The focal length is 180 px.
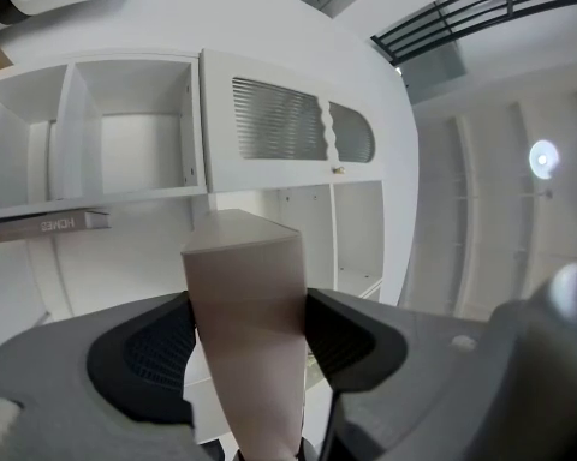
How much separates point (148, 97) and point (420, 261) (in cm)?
556.8

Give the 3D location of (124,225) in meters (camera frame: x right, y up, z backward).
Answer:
(-0.449, 0.001, -0.381)

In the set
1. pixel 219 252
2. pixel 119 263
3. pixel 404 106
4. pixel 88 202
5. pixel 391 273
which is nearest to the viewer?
pixel 219 252

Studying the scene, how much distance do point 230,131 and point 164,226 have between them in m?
0.352

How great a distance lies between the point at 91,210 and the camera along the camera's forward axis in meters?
0.246

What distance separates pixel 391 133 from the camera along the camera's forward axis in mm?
1295

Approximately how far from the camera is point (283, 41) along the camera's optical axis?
590 millimetres

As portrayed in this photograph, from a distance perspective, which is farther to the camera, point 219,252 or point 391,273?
point 391,273

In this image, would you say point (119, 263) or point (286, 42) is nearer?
point (119, 263)

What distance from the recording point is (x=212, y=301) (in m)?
0.080

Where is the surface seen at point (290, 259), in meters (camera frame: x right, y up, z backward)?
(0.001, -0.014, -0.087)

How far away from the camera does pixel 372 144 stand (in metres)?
0.602

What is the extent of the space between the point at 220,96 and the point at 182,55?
0.129 m

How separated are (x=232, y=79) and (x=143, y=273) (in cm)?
56.3

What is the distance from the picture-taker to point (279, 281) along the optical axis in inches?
3.44

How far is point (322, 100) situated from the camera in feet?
1.419

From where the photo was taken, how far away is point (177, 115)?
1.380ft

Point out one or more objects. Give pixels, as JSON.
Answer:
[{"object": "book", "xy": [48, 225]}]
